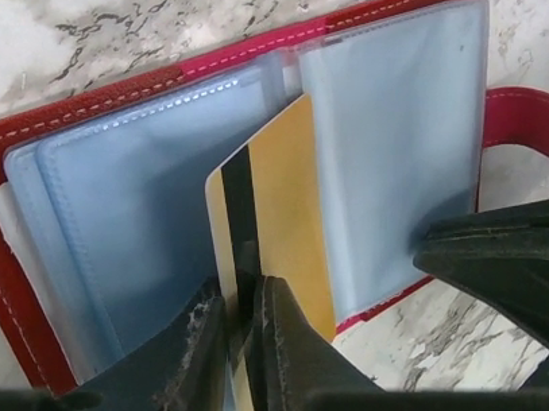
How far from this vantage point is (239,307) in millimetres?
139

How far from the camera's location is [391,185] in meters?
0.182

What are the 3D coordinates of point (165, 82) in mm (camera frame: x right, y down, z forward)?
(-26, -29, 138)

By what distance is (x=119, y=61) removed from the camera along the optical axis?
0.131m

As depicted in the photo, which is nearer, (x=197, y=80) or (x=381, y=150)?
(x=197, y=80)

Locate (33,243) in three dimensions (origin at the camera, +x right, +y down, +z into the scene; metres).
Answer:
(-0.054, 0.008, 0.130)

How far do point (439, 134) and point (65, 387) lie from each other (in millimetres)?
131

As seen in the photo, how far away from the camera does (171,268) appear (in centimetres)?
15.0

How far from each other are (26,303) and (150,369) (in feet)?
0.207

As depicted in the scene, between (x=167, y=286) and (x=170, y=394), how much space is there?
0.077 m

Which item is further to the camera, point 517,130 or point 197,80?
point 517,130

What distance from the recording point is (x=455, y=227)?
19.0 cm

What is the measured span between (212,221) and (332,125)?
0.054 metres

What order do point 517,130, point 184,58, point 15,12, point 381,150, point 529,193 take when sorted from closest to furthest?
1. point 15,12
2. point 184,58
3. point 381,150
4. point 517,130
5. point 529,193

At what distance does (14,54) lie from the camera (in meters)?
0.119

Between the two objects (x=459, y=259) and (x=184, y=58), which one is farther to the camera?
(x=459, y=259)

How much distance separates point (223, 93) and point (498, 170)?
0.129 m

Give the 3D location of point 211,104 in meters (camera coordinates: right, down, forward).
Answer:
(-0.015, -0.024, 0.141)

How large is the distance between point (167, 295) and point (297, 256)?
0.037m

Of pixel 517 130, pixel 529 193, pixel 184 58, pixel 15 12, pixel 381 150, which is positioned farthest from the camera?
pixel 529 193

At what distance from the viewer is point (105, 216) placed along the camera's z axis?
0.135 m

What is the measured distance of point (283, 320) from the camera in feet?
0.359

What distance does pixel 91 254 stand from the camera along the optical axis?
13.6 centimetres
